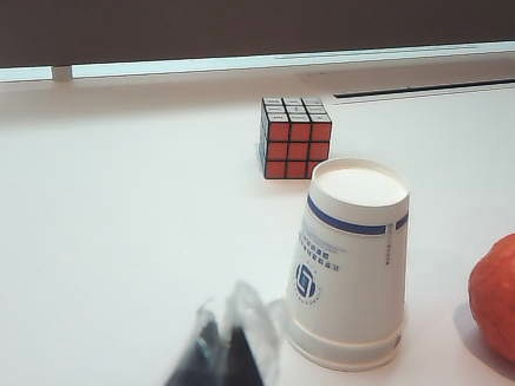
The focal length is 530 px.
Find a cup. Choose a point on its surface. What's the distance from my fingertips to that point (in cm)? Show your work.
Where the fingertips would meet: pixel (221, 338), depth ≈ 9.5 cm
Cup: pixel (346, 286), depth ≈ 28.3 cm
Ahead = object depth - fingertip depth = 28.3 - 9.5 = 18.8 cm
Right of the fingertips ≈ 4.8 cm
Down from the fingertips ≈ 4.8 cm
Total distance = sqrt(ahead^2 + right^2 + down^2) = sqrt(18.8^2 + 4.8^2 + 4.8^2) = 20.0 cm
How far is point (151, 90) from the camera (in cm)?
66.6
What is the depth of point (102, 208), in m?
0.429
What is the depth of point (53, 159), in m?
0.494
